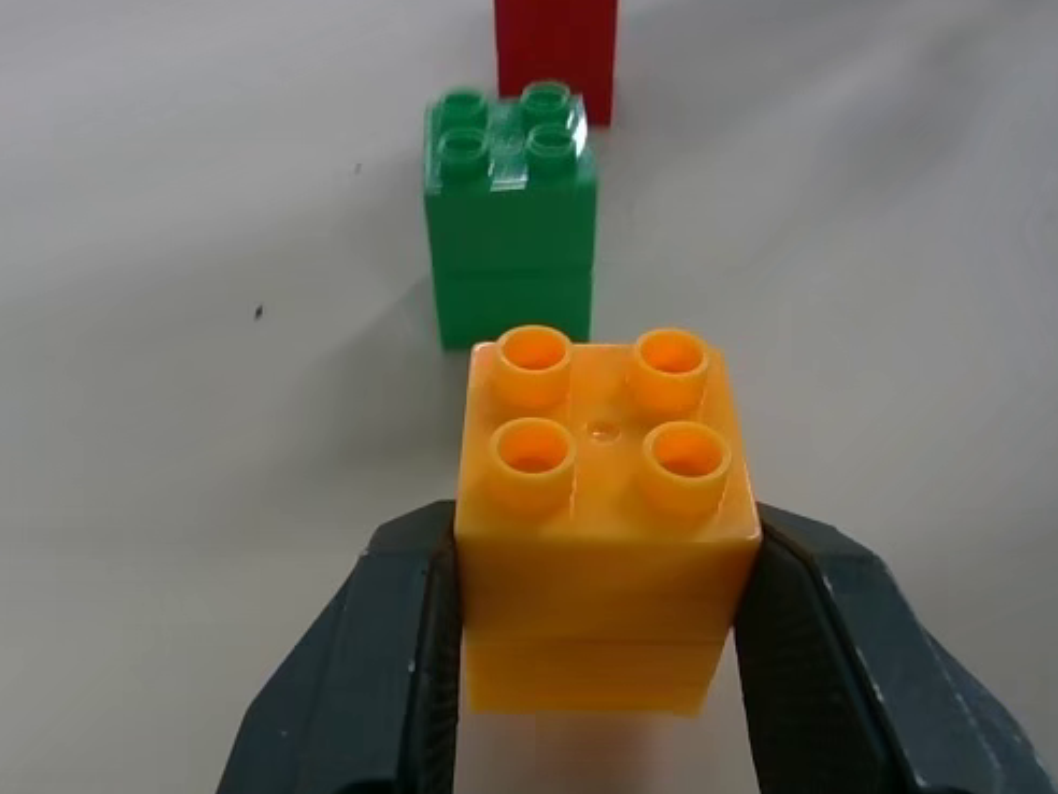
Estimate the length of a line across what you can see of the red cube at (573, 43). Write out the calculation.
True span ≈ 3.0 cm
Opposite edges: (495, 43), (616, 43)
Span in pixels = 616 − 495 = 121 px
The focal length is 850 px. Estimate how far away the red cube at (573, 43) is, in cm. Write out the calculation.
Distance = focal length × true span ÷ span in pixels = 850 × 3.0 ÷ 121 = 21.1 cm
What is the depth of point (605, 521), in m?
0.09
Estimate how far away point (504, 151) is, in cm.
15.6
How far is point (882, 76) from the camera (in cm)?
23.7
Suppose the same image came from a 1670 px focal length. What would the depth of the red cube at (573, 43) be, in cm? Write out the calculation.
Distance = focal length × true span ÷ span in pixels = 1670 × 3.0 ÷ 121 = 41.4 cm
